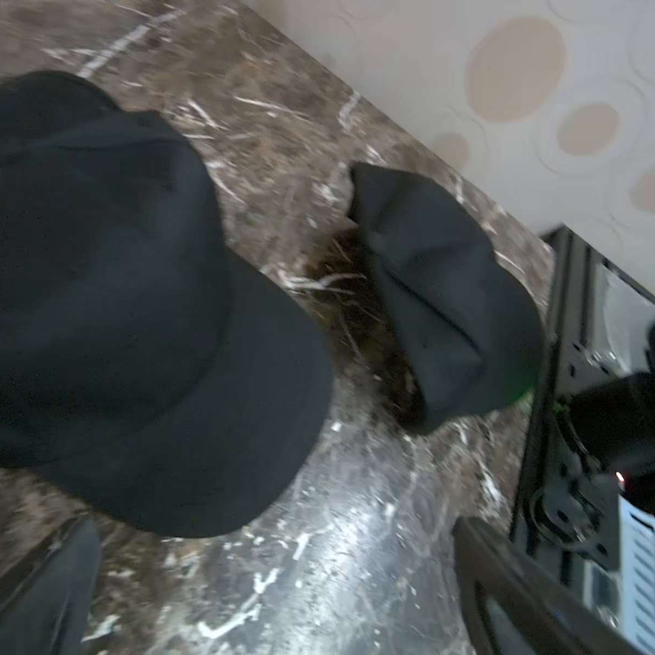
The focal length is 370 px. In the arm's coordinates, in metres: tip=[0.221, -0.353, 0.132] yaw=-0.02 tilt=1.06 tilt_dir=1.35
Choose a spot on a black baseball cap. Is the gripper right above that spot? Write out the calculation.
Black baseball cap: pixel (60, 312)
Going straight down, the gripper lands at: (198, 551)
Offset right in the picture: about -0.073 m
Offset up in the picture: about 0.073 m
Picture right, in the arm's axes = (cos(yaw), sin(yaw)) = (cos(-0.02), sin(-0.02)) = (1.000, -0.020)
Picture up, in the arm's axes = (-sin(yaw), cos(yaw)) = (0.020, 1.000)
Move = offset right * picture right + offset up * picture up = -0.073 * (1.000, -0.020) + 0.073 * (0.020, 1.000) = (-0.072, 0.074) m
Target = tip + move = (0.221, -0.353) + (-0.072, 0.074) = (0.149, -0.279) m
Length of the move = sqrt((-0.072)^2 + 0.074^2) = 0.103 m
Lined up (within 0.02 m)? 0.103 >= 0.02, so no
